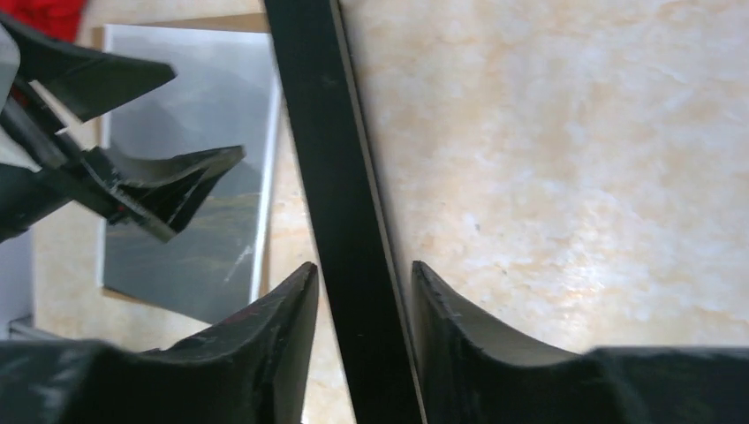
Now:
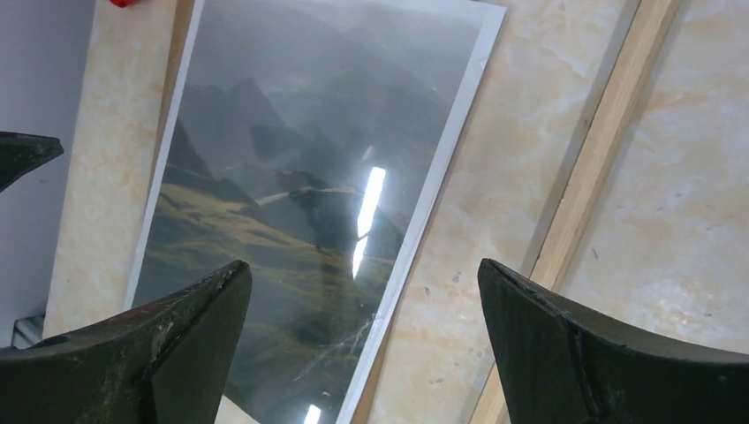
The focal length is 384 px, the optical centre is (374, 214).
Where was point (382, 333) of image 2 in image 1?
[263, 238]
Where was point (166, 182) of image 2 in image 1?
hidden
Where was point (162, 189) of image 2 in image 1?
hidden
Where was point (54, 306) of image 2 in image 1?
[39, 298]
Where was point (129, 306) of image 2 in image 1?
[100, 277]
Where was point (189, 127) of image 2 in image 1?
[118, 139]
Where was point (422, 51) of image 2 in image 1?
[250, 66]
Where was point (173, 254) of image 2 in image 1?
[125, 230]
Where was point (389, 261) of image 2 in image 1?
[258, 193]
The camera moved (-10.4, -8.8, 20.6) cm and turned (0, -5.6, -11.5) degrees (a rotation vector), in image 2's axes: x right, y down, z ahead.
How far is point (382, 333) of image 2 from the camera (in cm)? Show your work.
Same point in image 1: (263, 238)
Lens distortion: small
Corrected for the turn = (263, 238) rotated by (0, 5.6, 11.5) degrees = (300, 219)
Shift in y = 219 - 333 = -114 px
Pixels from centre = 219 - 214 = 5 px
Depth = (focal length × move down - pixels from centre × move ahead) / shift = (384 × (-8.8) - 5 × 20.6) / (-114) = (-3379.2 - 103) / (-114) = -3482.2 / (-114) = 30.5 cm
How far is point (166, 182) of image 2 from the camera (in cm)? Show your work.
Same point in image 1: hidden, so can't triangulate
Estimated depth ≈ 40.1 cm
